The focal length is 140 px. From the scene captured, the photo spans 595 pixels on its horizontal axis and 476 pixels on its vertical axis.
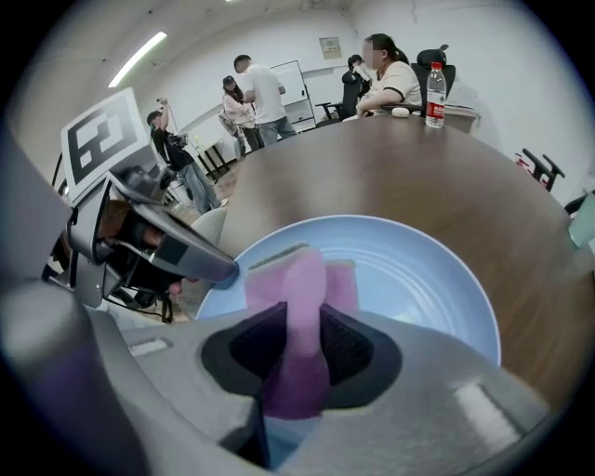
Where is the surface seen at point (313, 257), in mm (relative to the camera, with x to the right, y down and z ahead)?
(13, 19, 120)

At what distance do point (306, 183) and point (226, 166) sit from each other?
3.90 m

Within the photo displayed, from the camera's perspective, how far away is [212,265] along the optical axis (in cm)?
10.6

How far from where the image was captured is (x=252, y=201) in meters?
0.27

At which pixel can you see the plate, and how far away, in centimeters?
(417, 269), 10.1 centimeters

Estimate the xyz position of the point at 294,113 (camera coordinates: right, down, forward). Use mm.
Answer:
(-109, -3055, 2915)

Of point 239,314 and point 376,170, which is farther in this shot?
point 376,170

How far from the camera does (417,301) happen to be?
0.09m

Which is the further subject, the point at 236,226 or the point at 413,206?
the point at 236,226

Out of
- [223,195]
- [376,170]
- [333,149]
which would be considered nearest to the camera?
[376,170]

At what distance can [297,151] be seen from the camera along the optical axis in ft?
1.25

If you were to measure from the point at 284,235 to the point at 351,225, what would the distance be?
0.230 feet

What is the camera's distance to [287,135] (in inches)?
68.60

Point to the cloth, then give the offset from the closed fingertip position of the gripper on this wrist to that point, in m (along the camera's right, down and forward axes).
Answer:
(298, 298), offset (0.007, -0.003, -0.002)

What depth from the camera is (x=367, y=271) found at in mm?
121

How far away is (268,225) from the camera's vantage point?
0.21 meters

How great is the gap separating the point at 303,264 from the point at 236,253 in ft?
0.40

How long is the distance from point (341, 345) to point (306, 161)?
346 mm

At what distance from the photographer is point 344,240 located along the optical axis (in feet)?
0.45
